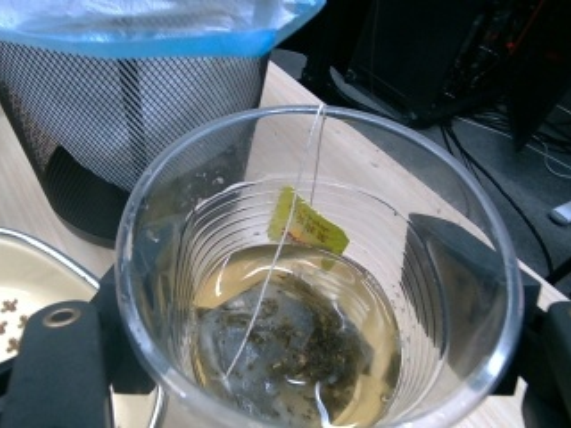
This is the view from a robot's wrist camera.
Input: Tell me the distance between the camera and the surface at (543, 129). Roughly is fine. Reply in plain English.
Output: The camera is 2.0 meters from the surface at (543, 129).
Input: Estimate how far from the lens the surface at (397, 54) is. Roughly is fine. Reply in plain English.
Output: The surface at (397, 54) sits about 1.7 meters away.
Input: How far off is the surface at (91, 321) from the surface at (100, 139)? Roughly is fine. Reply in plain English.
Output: Estimated: 0.2 meters.
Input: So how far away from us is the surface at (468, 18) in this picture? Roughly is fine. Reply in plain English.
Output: Approximately 1.5 meters.
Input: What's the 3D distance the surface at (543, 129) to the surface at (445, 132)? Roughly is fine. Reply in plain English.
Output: I'd say 0.6 meters.
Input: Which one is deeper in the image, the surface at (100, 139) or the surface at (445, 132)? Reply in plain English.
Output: That's the surface at (445, 132).
